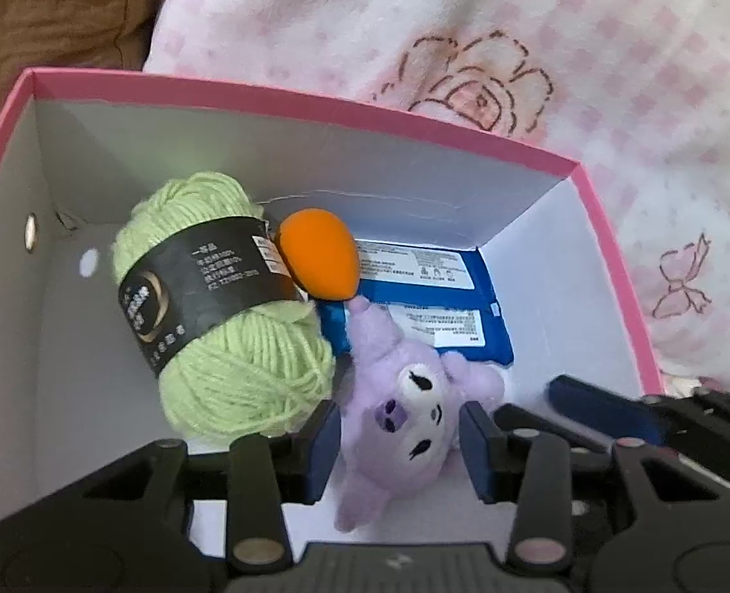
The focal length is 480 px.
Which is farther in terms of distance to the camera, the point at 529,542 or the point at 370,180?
the point at 370,180

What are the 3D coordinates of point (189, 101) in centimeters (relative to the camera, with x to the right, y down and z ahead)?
(-7.0, -7.7, 17.0)

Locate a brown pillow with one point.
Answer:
(6, 1)

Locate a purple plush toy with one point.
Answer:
(398, 418)

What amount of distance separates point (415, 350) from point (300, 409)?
0.242 ft

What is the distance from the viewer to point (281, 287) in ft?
0.614

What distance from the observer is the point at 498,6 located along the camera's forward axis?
0.692 ft

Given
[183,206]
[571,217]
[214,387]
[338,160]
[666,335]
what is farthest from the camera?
[666,335]

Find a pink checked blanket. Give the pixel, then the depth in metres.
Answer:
(584, 65), 0.230 metres

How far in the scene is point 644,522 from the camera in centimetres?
5.7

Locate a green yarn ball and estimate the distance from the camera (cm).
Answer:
(237, 354), 16.5 cm

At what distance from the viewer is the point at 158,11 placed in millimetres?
232

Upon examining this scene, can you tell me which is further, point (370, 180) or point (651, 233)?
point (651, 233)

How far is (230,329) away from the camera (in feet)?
0.547

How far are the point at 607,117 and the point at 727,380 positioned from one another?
0.953 feet

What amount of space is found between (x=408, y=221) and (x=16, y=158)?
21.0cm

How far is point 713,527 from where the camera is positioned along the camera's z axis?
0.170 ft

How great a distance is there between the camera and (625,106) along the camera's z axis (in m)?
0.244

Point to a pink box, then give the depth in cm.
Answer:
(295, 97), 18.0 cm

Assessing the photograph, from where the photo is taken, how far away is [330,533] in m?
0.213

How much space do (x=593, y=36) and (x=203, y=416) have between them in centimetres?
27.0

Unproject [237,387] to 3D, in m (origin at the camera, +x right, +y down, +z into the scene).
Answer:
(-0.046, 0.032, 0.166)

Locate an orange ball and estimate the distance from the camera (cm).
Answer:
[321, 255], 21.9 cm
